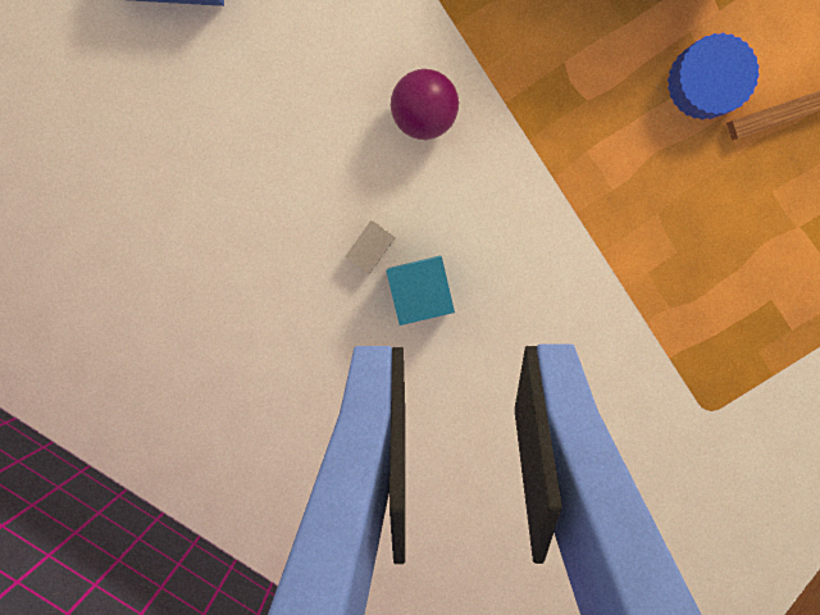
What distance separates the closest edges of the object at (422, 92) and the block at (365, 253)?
54 mm
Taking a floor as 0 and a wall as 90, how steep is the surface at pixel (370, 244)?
0°
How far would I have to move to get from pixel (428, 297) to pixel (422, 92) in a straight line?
114 mm
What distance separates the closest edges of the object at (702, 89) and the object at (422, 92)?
127 mm
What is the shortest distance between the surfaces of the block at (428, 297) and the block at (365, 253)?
7 mm
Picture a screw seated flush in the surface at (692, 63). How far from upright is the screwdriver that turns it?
0°
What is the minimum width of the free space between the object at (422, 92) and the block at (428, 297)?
68 mm
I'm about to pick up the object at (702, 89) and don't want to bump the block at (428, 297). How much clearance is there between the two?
167 mm
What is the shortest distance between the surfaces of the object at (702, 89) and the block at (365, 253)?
185 mm
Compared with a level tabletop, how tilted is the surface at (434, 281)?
0°
